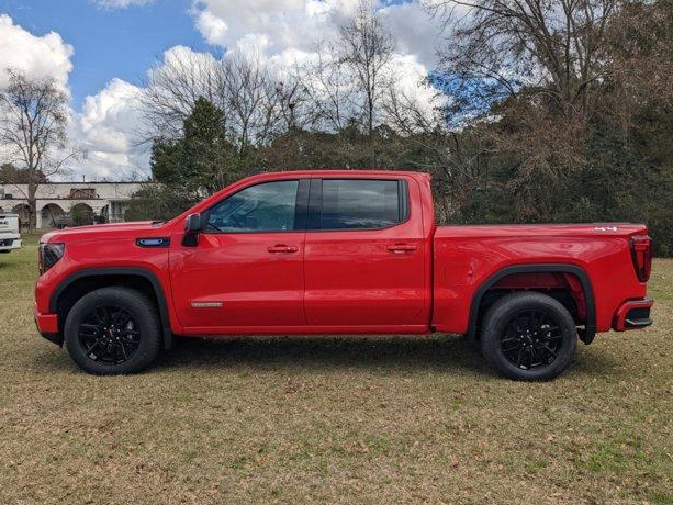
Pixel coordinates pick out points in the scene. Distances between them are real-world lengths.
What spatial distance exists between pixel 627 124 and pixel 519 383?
17157 mm

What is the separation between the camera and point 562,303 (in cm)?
520

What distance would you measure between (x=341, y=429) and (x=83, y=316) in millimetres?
2565

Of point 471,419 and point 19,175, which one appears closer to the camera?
point 471,419

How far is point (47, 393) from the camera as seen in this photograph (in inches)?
188

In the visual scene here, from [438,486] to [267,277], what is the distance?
2332 millimetres

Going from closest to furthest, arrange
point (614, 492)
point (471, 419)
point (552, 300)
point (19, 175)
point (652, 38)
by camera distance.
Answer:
point (614, 492), point (471, 419), point (552, 300), point (652, 38), point (19, 175)

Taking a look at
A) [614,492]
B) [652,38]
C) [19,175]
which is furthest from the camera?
[19,175]

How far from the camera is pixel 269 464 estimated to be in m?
3.51

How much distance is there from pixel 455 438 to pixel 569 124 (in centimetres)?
1713

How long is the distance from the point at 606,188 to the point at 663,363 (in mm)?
15542

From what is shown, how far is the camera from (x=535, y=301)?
486 cm

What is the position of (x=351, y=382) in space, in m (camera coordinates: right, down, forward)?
(0.13, 1.11, 5.00)

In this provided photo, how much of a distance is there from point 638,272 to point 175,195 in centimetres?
2934

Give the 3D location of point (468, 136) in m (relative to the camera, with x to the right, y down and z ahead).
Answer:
(4.93, -4.34, 21.94)

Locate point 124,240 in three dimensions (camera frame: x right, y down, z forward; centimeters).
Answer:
(-182, -10, 507)

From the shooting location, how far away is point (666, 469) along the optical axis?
338 centimetres

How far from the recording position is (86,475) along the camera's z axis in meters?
3.39

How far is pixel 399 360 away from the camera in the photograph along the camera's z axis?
571 centimetres

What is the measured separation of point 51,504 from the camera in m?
3.09

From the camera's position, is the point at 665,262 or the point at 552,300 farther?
the point at 665,262

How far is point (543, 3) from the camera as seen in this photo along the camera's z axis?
21.0 m

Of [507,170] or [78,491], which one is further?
[507,170]
